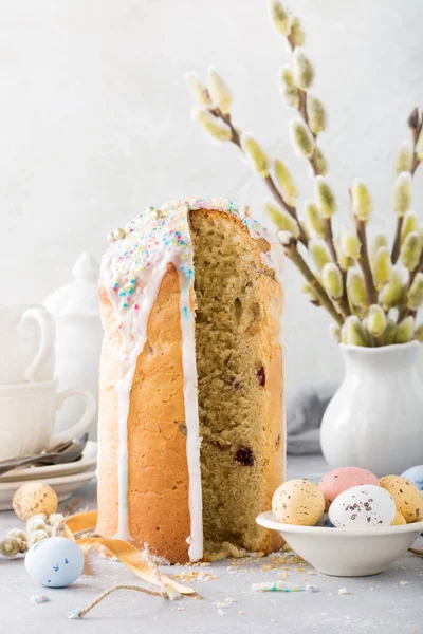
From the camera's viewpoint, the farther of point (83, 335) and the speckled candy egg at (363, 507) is point (83, 335).
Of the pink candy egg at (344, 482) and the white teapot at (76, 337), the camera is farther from the white teapot.
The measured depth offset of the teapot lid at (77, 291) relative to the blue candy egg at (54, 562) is 13.1 inches.
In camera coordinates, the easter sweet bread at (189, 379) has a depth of 27.2 inches.
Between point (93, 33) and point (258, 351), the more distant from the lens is point (93, 33).
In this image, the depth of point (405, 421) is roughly 32.2 inches.
